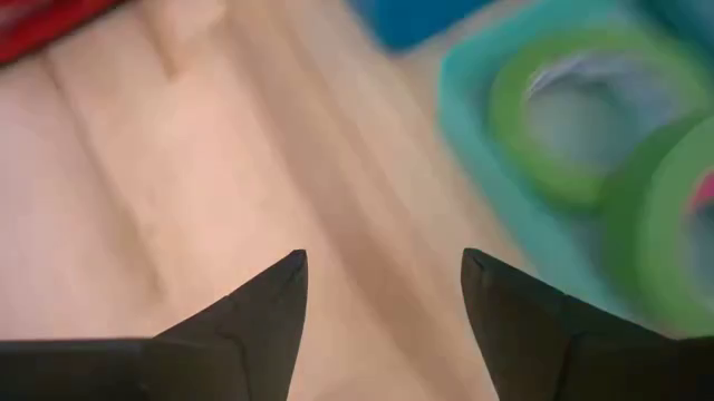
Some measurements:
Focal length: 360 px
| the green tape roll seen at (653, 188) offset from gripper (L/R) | 13.0 centimeters to the right |
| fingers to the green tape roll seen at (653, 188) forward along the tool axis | 6.4 centimeters |
